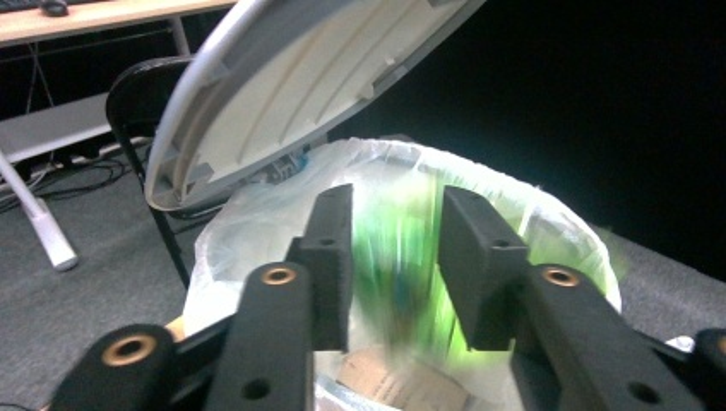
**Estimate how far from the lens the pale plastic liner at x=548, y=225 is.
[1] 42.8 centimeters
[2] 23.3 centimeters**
2

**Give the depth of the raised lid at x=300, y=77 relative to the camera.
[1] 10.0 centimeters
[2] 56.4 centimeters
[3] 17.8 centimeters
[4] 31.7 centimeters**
3

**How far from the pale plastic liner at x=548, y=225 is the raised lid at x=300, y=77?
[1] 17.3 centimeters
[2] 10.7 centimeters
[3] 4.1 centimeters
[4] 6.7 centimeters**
1

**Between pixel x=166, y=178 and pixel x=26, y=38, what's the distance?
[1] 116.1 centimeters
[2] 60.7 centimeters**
1

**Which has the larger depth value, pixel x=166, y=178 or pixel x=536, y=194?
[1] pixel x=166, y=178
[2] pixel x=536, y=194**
2

